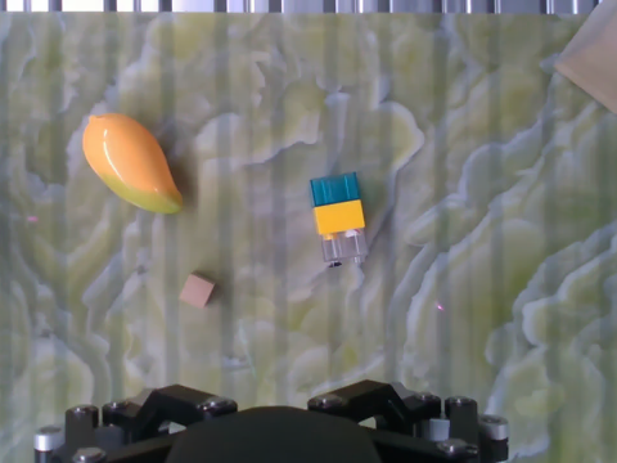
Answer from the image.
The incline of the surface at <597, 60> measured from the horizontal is 89°.
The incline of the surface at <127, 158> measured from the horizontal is 5°.
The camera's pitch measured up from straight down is 3°.
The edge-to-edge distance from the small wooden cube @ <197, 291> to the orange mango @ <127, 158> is 0.044 m.
